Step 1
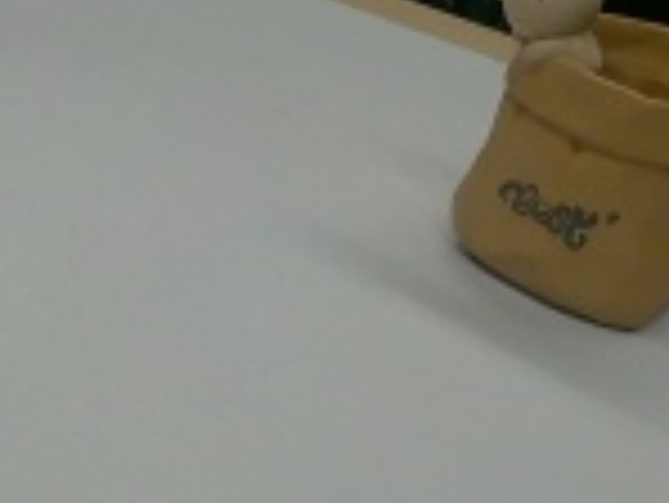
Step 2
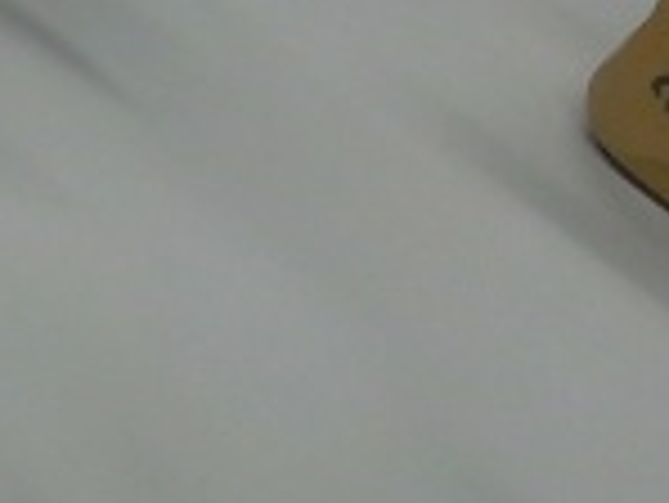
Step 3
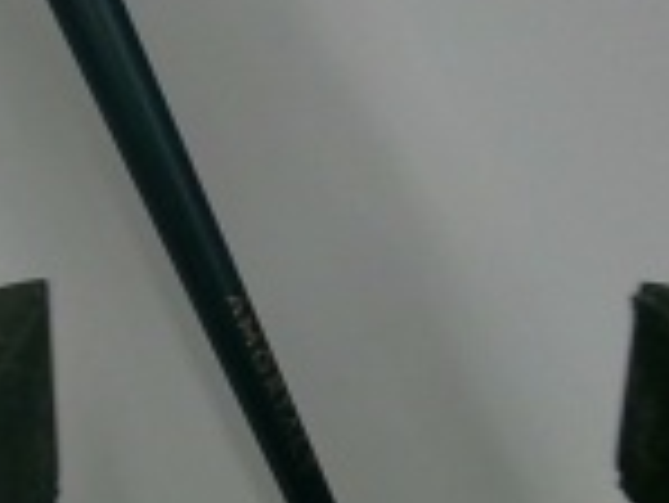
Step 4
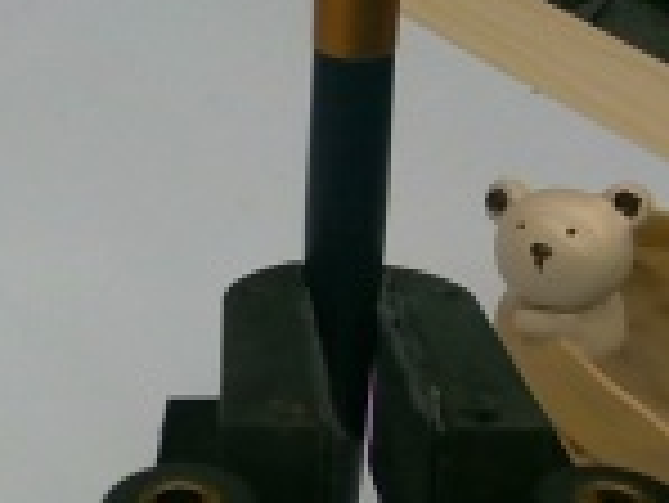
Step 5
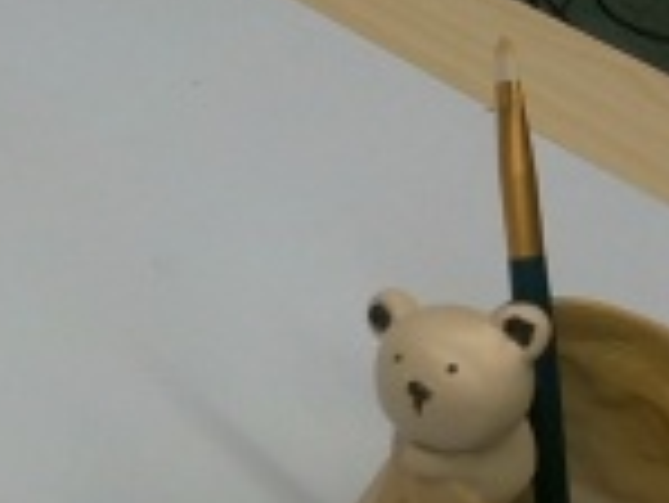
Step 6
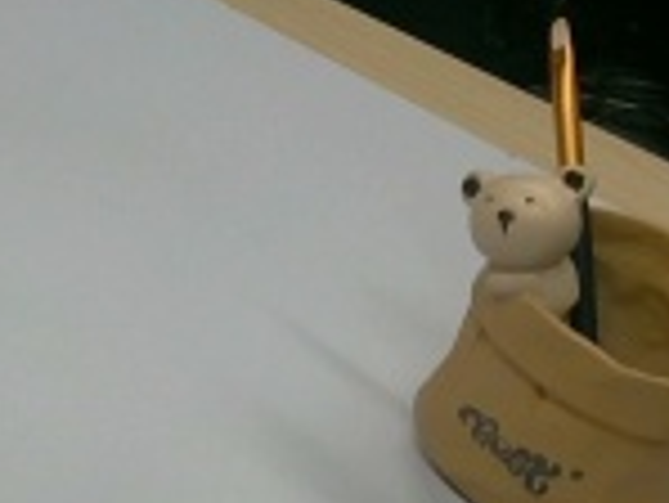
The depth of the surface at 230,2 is 623 millimeters.
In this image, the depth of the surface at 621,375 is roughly 237 millimeters.
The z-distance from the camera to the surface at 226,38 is 533 millimeters.
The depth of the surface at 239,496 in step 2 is 196 millimeters.
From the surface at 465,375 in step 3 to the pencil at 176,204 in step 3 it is 100 millimeters.
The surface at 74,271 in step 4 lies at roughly 309 millimeters from the camera.
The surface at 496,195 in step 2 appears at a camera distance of 273 millimeters.
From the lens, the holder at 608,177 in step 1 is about 291 millimeters away.
